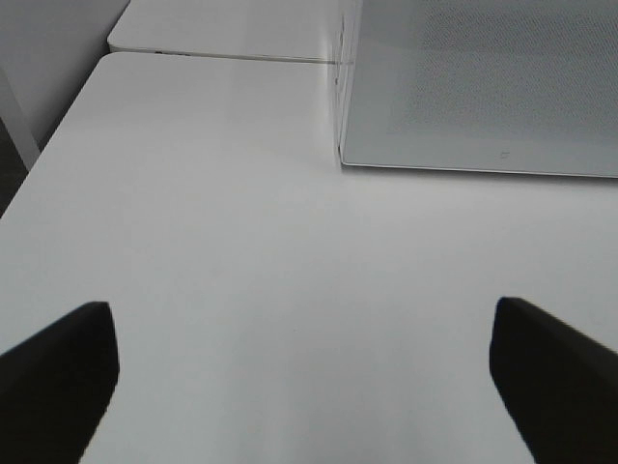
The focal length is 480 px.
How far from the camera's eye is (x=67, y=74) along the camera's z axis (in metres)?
0.633

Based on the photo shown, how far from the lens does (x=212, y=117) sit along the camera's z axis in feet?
1.955

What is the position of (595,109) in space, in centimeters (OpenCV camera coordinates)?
(26.7, -9.4, 44.6)

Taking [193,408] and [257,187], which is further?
[257,187]

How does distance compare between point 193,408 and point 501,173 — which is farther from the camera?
point 501,173

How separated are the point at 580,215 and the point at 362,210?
8.78 inches

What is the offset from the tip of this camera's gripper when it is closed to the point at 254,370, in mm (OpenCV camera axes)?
(-41, 94, 255)

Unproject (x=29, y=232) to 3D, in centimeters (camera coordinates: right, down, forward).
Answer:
(-26.7, 2.1, 46.3)

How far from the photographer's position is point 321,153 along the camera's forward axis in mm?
553

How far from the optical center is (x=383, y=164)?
1.678ft

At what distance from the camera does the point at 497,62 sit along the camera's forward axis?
415mm

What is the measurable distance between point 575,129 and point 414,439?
32.6 cm

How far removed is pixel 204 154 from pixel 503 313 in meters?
0.471

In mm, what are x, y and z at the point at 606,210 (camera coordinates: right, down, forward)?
(310, -1, 498)

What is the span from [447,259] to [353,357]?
136 millimetres

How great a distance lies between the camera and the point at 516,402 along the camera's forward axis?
4.37 inches

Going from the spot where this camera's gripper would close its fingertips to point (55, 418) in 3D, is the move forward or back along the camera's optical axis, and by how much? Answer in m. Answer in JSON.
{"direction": "back", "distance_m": 0.028}

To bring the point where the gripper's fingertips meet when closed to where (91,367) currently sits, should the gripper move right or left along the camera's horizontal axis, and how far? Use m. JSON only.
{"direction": "left", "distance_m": 0.048}

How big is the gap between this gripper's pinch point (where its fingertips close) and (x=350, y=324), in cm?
29.2

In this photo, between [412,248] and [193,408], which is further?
[412,248]

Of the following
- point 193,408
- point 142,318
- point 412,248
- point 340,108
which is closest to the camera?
point 193,408

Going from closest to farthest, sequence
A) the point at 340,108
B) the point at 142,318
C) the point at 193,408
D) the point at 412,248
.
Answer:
the point at 193,408, the point at 142,318, the point at 412,248, the point at 340,108

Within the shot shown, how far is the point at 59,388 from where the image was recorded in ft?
0.309

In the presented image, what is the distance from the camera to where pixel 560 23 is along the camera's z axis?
387mm

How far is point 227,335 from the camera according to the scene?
1.295 feet

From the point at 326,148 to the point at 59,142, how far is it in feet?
1.015

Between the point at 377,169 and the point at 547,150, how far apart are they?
0.172 m
